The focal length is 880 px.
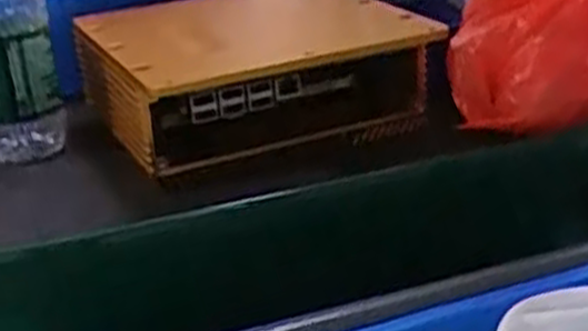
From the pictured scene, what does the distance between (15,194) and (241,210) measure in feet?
0.448

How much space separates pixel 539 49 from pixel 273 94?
15.1 cm

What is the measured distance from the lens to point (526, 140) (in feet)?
1.712

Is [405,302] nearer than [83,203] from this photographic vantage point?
Yes

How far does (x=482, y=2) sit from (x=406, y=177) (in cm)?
12.2

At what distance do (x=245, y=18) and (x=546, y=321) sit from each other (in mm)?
361

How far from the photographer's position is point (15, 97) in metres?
0.523

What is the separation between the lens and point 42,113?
1.744ft

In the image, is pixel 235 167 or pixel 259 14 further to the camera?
pixel 259 14

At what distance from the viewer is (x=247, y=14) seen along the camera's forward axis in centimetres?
63.6

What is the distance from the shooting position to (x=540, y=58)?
496 millimetres

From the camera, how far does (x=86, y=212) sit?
0.471 metres

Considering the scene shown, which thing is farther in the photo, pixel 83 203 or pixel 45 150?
pixel 45 150

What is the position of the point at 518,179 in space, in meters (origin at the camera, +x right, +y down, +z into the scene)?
(0.140, 0.009, 0.549)

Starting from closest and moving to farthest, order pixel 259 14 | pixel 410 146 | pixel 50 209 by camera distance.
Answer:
1. pixel 50 209
2. pixel 410 146
3. pixel 259 14

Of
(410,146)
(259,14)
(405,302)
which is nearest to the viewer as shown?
(405,302)

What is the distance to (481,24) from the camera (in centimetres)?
52.4

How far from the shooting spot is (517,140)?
1.697 feet

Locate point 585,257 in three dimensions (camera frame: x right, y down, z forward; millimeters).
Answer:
(155, 49, 468)

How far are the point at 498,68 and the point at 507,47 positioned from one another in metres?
0.013

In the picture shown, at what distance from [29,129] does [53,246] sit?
0.450 feet

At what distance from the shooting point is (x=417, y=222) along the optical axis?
0.540m

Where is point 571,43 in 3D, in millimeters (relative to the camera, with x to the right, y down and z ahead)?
(158, -69, 504)
